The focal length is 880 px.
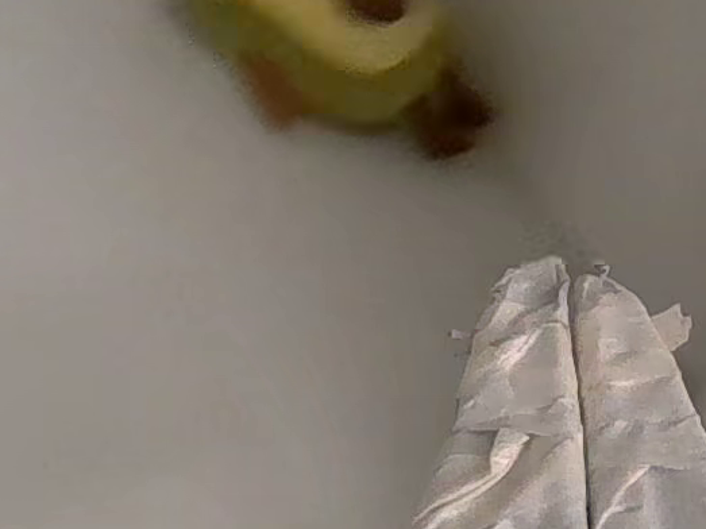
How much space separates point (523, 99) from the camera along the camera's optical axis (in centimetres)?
77.6

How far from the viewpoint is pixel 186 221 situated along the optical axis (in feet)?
2.055

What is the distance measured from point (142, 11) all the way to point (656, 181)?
450 mm

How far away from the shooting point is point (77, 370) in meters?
0.493

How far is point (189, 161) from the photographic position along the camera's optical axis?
0.689 metres

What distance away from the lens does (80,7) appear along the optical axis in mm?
763

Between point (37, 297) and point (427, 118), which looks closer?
point (37, 297)

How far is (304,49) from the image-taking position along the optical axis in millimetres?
717

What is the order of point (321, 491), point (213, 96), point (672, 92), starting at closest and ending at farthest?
point (321, 491) → point (672, 92) → point (213, 96)

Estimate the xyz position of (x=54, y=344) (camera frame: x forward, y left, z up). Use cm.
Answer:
(50.4, 16.0, -4.5)

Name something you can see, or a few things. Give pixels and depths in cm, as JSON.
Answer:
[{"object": "toy", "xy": [327, 35], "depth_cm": 71.5}]

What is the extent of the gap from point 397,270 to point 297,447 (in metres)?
0.195

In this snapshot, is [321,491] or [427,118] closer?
[321,491]

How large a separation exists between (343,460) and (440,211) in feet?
0.965

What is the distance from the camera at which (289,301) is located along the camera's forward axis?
0.583m

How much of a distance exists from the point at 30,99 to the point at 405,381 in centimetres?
36.4

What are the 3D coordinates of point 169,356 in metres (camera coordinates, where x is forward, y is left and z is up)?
(0.516, 0.102, -0.053)

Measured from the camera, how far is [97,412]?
0.473 meters
